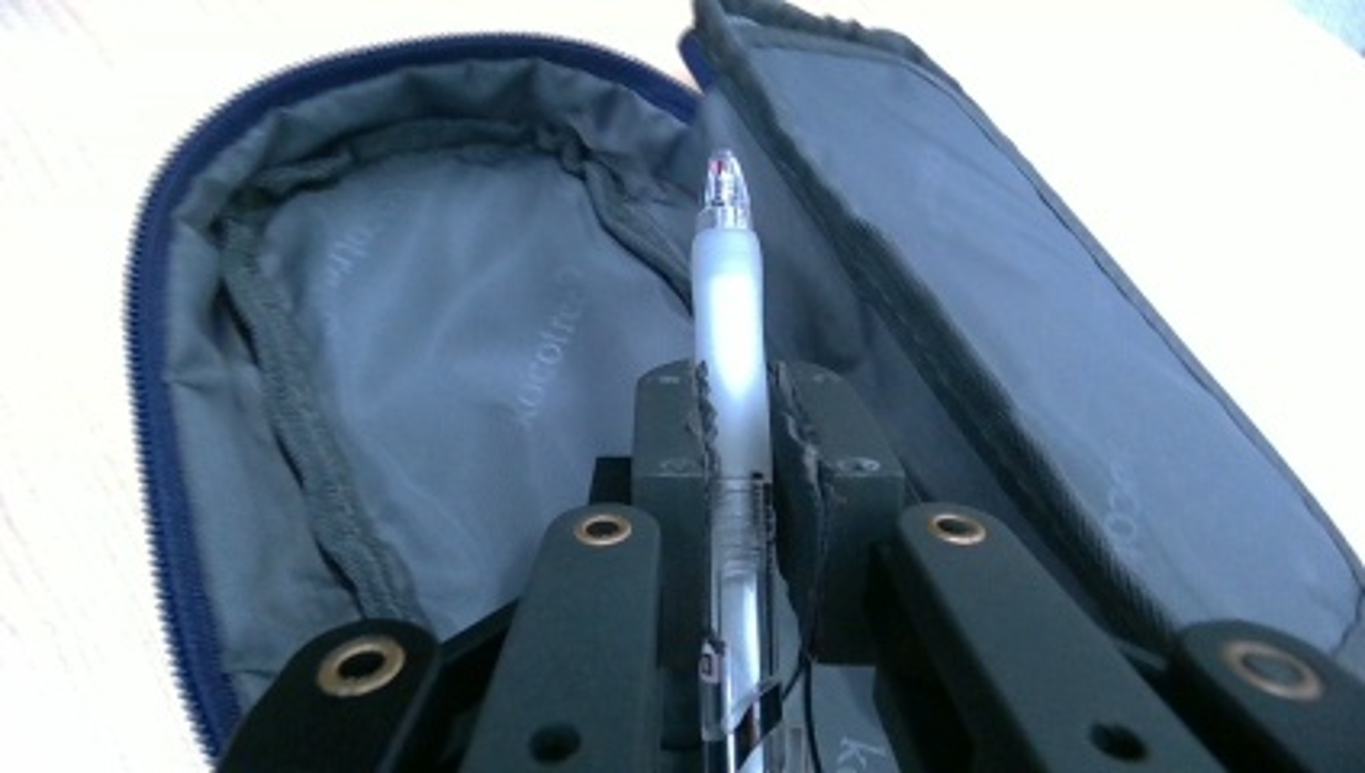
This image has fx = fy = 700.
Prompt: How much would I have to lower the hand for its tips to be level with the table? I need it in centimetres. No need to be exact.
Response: 5

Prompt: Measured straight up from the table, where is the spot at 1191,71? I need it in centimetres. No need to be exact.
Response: 0

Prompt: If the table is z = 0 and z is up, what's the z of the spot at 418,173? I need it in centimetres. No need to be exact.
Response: 2

